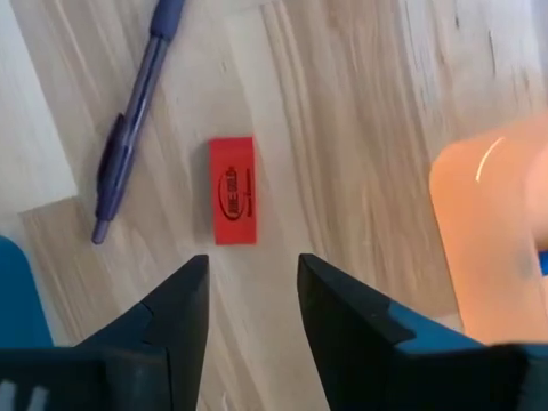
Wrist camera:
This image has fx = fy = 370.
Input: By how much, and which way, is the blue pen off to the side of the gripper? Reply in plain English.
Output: I need to move sideways to line up with the blue pen, and the move is 5.8 cm to the left.
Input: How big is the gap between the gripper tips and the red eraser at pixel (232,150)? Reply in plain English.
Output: The Euclidean distance from the gripper fingertips to the red eraser is 7.6 cm.
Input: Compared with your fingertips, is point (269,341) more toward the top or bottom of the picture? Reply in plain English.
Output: Point (269,341) is nearer the bottom of the picture than the fingertips.
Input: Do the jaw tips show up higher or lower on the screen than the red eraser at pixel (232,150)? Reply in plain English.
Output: The jaw tips are lower in the image.
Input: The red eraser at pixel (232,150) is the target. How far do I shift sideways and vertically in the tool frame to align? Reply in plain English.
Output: The sideways and vertical offset from the gripper's axis to the red eraser at pixel (232,150) is 0.7 cm to the left and 2.0 cm up.
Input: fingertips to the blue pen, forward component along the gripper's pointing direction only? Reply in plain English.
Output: Counting only the direction the gripper points, the blue pen is ahead of the jaw tips by 6.8 cm.
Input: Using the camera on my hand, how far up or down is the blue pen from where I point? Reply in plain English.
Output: In end-effector coordinates, the vertical delta from the gripper's pointing axis to the blue pen is 1.8 cm up.
